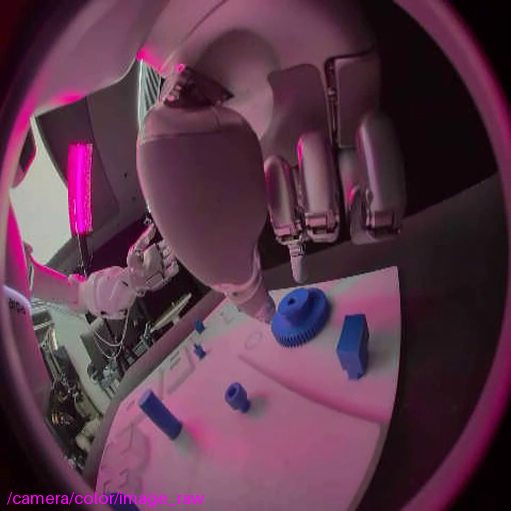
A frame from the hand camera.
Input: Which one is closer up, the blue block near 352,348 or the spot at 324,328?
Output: blue block near 352,348
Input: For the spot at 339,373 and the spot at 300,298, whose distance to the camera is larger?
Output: spot at 300,298
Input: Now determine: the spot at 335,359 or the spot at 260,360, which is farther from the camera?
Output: spot at 260,360
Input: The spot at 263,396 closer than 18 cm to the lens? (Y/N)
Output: Y.
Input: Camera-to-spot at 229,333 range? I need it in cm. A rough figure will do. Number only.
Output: 21
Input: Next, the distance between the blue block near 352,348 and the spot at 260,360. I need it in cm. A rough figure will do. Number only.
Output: 9
